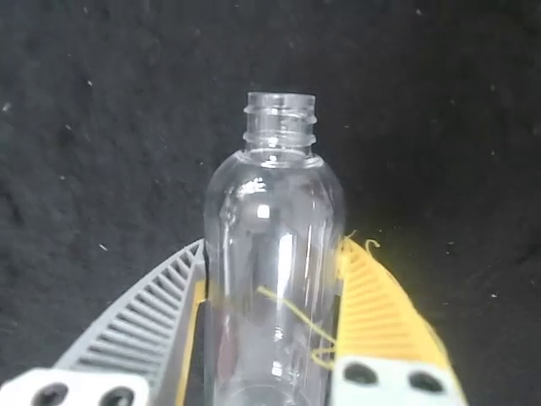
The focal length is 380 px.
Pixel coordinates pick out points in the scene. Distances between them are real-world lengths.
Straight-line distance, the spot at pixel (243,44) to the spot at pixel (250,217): 5 cm.
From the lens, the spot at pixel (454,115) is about 12 cm away.
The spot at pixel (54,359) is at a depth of 16 cm.
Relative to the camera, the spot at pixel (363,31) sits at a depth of 11 cm.
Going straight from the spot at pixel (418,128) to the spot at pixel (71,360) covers 11 cm.
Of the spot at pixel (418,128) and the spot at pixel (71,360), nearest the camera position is the spot at pixel (71,360).
